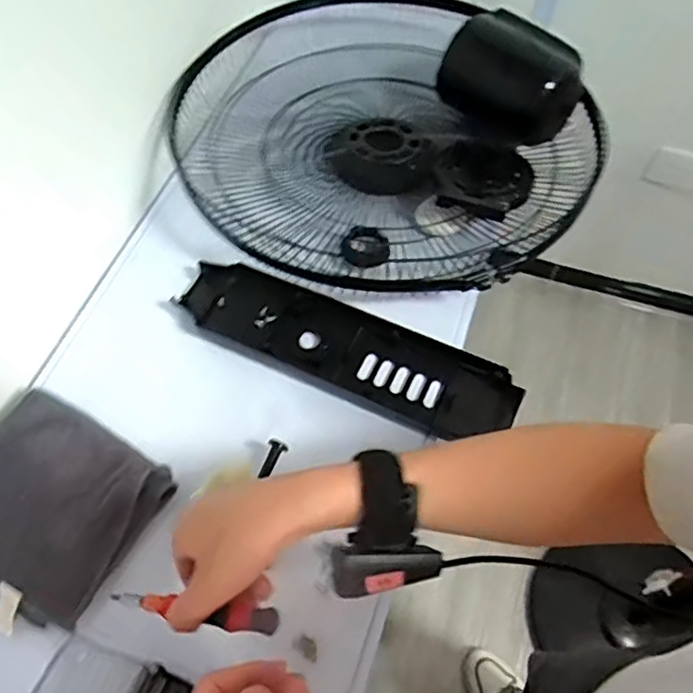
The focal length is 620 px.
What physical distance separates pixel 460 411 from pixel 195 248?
1.127ft

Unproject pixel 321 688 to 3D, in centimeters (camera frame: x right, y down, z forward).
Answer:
(-3.1, 42.0, 75.5)

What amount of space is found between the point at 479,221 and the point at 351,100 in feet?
0.973

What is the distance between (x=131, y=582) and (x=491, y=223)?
48.4cm

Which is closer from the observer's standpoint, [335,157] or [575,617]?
[335,157]

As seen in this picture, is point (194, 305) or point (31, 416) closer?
point (31, 416)

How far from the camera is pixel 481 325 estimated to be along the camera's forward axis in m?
1.799

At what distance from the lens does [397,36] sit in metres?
0.832

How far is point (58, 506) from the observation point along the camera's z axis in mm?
543

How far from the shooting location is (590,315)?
5.699 ft

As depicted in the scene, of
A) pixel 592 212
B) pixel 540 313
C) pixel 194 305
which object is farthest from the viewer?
pixel 540 313

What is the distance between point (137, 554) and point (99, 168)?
32.71 inches

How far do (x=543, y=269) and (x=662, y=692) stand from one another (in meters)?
1.365

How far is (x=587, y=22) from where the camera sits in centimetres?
90.0

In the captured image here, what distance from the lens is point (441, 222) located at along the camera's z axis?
664 mm

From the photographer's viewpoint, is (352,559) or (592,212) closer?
(352,559)

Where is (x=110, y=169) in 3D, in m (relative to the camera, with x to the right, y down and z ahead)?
(-0.432, -0.325, 1.130)

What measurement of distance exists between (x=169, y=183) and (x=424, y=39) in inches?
15.18

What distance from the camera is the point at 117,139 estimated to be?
1.110 meters

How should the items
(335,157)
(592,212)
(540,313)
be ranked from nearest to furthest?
1. (335,157)
2. (592,212)
3. (540,313)

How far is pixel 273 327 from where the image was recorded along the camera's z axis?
0.665m

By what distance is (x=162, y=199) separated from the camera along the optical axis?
74.4 cm

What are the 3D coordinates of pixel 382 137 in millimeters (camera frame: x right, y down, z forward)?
(44, -256, 753)
